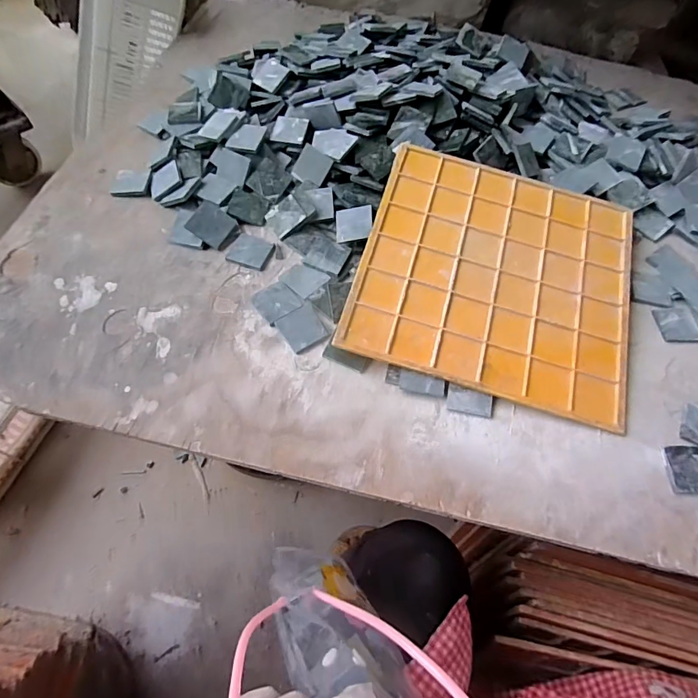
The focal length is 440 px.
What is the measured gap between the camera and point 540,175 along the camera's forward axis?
64.5 centimetres

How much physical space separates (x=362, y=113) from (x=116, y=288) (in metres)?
0.410

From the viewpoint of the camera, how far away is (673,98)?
829mm

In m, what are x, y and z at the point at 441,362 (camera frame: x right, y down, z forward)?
(0.102, 0.014, 0.484)

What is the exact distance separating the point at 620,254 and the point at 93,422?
0.645 meters

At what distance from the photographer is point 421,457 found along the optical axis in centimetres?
45.4

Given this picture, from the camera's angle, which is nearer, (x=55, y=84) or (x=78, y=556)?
(x=78, y=556)

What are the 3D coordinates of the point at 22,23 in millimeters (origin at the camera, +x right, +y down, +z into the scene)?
(-1117, -1115, 1509)

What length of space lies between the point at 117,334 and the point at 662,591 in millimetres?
726

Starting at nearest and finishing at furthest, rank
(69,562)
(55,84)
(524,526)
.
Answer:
(524,526), (69,562), (55,84)

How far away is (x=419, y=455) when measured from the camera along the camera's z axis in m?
0.455

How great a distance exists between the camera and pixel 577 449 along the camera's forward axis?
0.463 m

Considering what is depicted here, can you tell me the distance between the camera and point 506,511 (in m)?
0.431

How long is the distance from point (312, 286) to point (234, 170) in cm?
21.7

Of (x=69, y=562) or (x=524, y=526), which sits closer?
(x=524, y=526)

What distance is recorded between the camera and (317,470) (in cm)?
44.7

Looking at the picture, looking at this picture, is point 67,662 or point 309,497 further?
point 309,497

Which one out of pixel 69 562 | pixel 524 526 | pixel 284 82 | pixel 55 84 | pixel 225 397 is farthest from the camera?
pixel 55 84

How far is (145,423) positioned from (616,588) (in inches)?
23.04

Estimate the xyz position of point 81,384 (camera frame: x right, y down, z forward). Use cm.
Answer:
(-29.4, 3.9, 48.4)

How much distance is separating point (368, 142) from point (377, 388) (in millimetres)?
358

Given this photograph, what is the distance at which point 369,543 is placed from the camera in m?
0.480

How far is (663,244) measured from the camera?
608 mm
